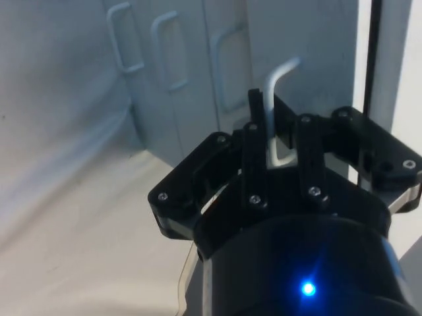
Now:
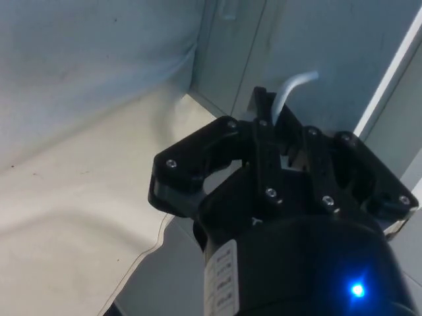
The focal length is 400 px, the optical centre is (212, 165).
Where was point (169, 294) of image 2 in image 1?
out of view
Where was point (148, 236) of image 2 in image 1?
[167, 307]
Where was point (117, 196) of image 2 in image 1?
[104, 280]
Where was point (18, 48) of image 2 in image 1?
out of view
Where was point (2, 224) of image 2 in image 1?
out of view
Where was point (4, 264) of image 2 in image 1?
out of view
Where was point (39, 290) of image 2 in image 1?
out of view
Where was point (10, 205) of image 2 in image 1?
out of view
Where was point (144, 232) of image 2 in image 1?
[159, 303]
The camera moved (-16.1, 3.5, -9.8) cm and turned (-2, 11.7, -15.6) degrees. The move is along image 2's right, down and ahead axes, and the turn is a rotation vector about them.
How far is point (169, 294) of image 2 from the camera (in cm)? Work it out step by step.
In image 1: out of view, so can't triangulate
Depth by eye ~ 157.2 cm
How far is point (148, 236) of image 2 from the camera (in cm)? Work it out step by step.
In image 1: (167, 307)
Lens distortion: small
With the camera's turn undone = (167, 307) rotated by (2, -11.7, 15.6) degrees = (46, 270)
Disparity in x = 46 - 148 = -102 px
Pixels from centre = 46 - 212 = -166 px
Depth = (focal length * move right - pixels from centre * move ahead) / disparity = (400 * (-16.1) - (-166) * (-9.8)) / (-102) = (-6440 - 1626.8) / (-102) = -8066.8 / (-102) = 79.1 cm
